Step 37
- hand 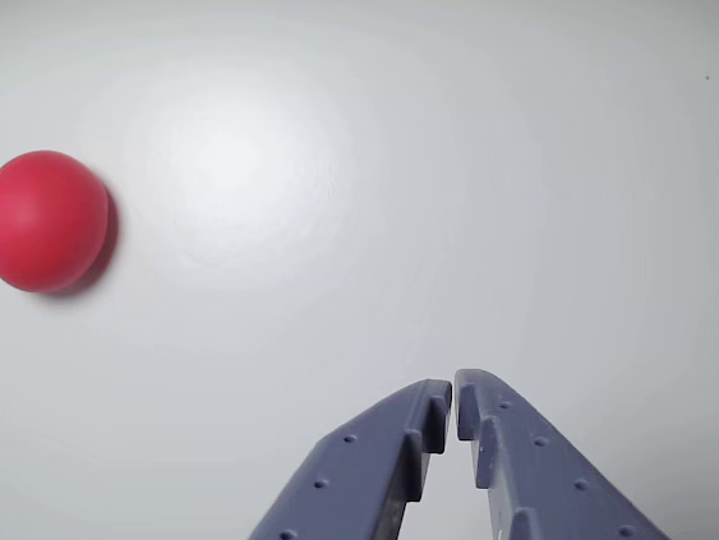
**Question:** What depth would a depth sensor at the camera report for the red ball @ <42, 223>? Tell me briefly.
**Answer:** That's 0.244 meters.

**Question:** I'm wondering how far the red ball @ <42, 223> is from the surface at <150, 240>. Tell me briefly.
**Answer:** Somewhere around 0.064 meters.

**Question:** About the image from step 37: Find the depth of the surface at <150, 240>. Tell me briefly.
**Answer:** Close to 0.301 meters.

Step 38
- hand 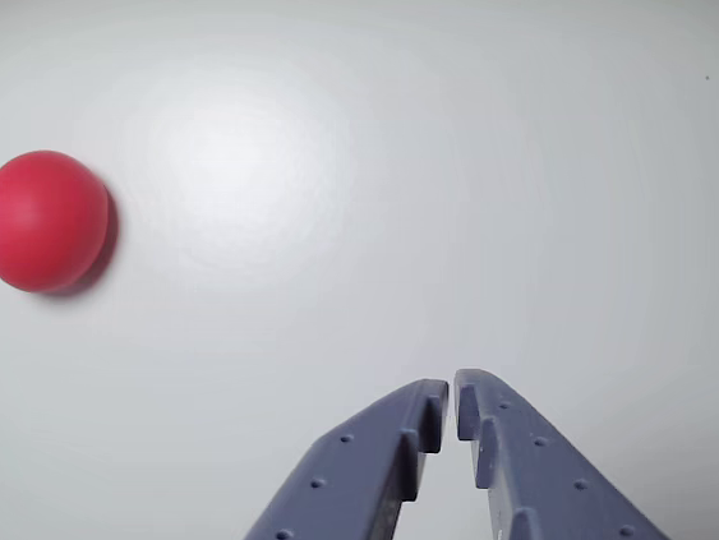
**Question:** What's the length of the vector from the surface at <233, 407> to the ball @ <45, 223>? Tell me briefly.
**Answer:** It comes to 0.115 meters.

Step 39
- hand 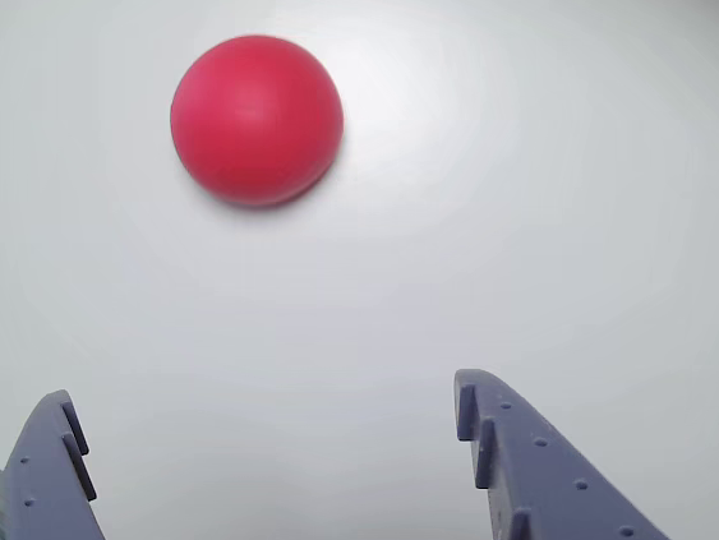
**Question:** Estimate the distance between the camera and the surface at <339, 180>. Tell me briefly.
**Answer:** I'd say 0.276 meters.

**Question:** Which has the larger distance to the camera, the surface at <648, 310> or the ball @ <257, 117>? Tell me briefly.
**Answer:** Farther: the surface at <648, 310>

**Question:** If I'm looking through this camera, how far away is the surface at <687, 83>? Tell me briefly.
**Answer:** Roughly 0.269 meters from the viewpoint.

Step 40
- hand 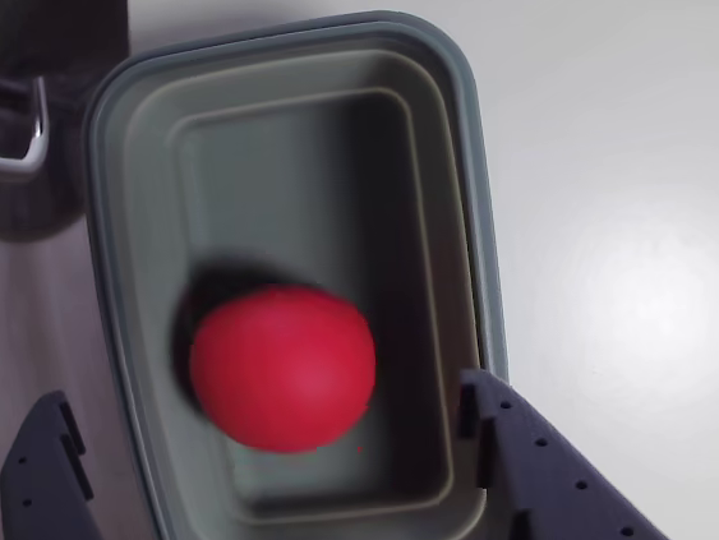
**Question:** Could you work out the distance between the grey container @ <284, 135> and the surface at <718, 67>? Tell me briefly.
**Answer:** It comes to 0.187 meters.

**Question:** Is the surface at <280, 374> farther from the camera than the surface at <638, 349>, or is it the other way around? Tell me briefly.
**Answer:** Probably the surface at <638, 349>.

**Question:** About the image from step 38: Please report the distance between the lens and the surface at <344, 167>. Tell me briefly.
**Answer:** Around 0.300 meters.

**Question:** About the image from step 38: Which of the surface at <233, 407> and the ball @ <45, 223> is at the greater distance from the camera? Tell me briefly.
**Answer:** It would be the surface at <233, 407>.

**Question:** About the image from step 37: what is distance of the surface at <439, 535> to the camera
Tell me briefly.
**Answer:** Around 0.289 meters.

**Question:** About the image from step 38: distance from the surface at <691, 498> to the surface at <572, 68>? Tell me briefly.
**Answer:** That's roughly 0.213 meters.

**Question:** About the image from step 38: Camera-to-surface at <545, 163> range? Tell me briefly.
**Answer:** Roughly 0.298 meters.

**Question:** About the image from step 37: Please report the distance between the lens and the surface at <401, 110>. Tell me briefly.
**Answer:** Depth: 0.301 meters.

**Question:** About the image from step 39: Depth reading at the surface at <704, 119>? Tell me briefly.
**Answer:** 0.269 meters.

